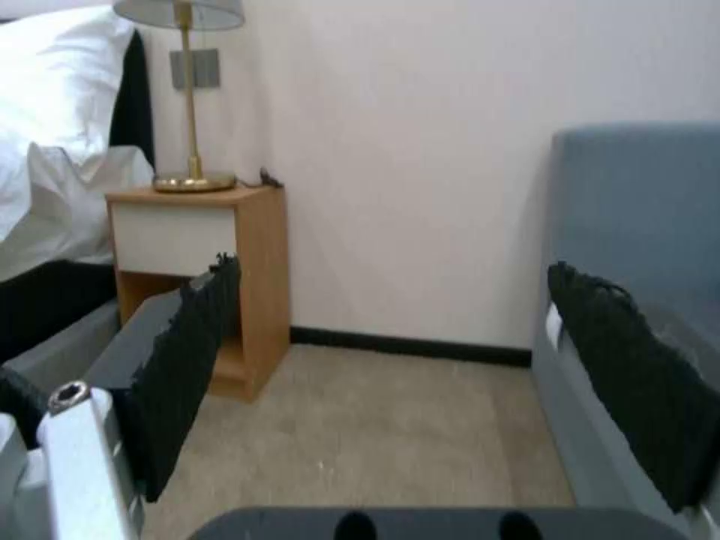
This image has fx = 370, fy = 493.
Operator: how far is pixel (x=184, y=146) from pixel (x=414, y=156) in real life
A rough figure will do.
Robot: Taking depth into account, pixel (x=414, y=156) and pixel (x=184, y=146) are 32 in apart.
Operator: how far is pixel (x=252, y=281) from pixel (x=39, y=230) in real life
A rough figure will do.
Robot: Taking depth into account, pixel (x=39, y=230) and pixel (x=252, y=281) are 18 in apart.
Operator: how far is pixel (x=519, y=424) from pixel (x=393, y=454) in real life
A rough figure will do.
Robot: Taking depth into account, pixel (x=393, y=454) and pixel (x=519, y=424) are 14 in apart.
Operator: Estimate the distance from the camera to pixel (x=39, y=230). A rough figure will do.
Robot: The camera's distance to pixel (x=39, y=230) comes out to 30 in.
Operator: closer one? pixel (x=252, y=281) / pixel (x=216, y=498)
Robot: Out of pixel (x=252, y=281) and pixel (x=216, y=498), closest to the camera is pixel (x=216, y=498).
